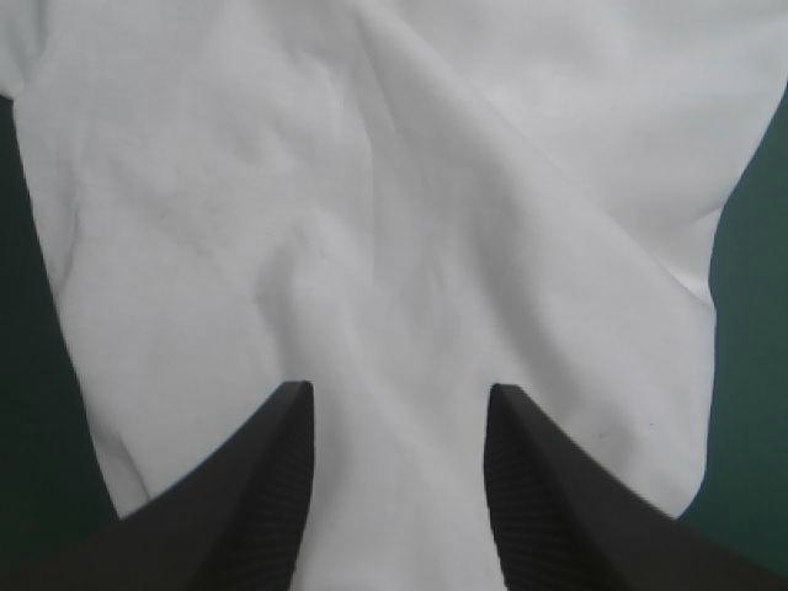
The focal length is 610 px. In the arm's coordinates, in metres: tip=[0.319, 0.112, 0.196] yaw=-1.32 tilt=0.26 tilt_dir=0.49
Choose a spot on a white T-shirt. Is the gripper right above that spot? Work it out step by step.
White T-shirt: at (400, 203)
Going straight down, the gripper lands at: (413, 320)
Gap right in the image ≈ -0.006 m
Gap up in the image ≈ 0.044 m
Image right, in the arm's axes = (cos(yaw), sin(yaw)) = (cos(-1.32), sin(-1.32)) = (0.248, -0.969)
Image up, in the arm's axes = (-sin(yaw), cos(yaw)) = (0.969, 0.248)
Move = gap right * image right + gap up * image up = -0.006 * (0.248, -0.969) + 0.044 * (0.969, 0.248) = (0.041, 0.017) m
New position = tip + move = (0.319, 0.112) + (0.041, 0.017) = (0.360, 0.129) m
Length of the move = sqrt(0.041^2 + 0.017^2) = 0.044 m
Lined up (within 0.02 m)? 0.044 >= 0.02, so no
